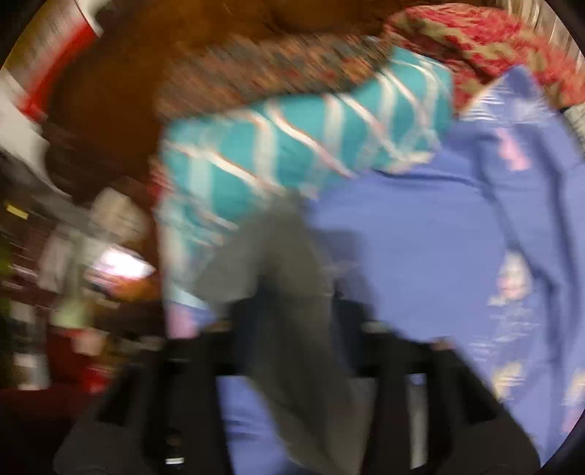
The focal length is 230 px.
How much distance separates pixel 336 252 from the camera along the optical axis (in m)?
0.326

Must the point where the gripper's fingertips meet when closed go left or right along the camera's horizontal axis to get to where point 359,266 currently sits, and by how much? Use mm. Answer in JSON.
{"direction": "right", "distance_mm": 89}

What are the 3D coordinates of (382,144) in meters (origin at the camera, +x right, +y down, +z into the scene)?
(0.148, -0.150, 0.343)

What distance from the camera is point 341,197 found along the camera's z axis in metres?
0.360

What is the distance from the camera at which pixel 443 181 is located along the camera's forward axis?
32.8cm

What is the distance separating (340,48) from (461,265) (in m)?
0.384

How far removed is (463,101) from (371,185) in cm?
27.1

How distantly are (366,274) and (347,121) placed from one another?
223 millimetres

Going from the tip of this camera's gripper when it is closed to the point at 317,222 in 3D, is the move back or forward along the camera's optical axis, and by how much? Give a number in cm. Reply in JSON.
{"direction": "forward", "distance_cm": 22.2}

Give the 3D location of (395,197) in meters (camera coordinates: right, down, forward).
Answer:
(0.163, -0.057, 0.340)

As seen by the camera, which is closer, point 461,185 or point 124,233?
point 461,185

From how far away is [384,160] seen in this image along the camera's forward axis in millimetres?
364

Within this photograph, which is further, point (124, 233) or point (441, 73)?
point (124, 233)

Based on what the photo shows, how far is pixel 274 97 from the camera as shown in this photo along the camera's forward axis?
31.6 centimetres

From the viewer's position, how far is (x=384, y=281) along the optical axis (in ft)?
0.951

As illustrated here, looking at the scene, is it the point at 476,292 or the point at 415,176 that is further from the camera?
the point at 415,176

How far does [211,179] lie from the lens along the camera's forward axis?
30.2 centimetres

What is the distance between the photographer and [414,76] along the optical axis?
28.5 centimetres

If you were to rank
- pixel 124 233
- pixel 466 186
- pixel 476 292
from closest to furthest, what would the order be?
1. pixel 476 292
2. pixel 466 186
3. pixel 124 233

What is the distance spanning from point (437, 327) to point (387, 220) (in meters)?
0.178

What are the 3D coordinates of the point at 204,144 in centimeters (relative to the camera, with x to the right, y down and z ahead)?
(-13.8, -13.4, 30.8)

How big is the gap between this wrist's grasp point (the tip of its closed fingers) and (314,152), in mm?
242

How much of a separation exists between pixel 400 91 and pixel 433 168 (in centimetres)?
14.7

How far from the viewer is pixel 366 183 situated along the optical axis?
1.185ft

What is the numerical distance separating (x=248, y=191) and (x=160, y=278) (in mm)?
259

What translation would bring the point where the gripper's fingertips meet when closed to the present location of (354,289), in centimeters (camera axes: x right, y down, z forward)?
(8.1, 4.2, 16.7)

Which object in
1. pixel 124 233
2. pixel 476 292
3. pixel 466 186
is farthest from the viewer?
pixel 124 233
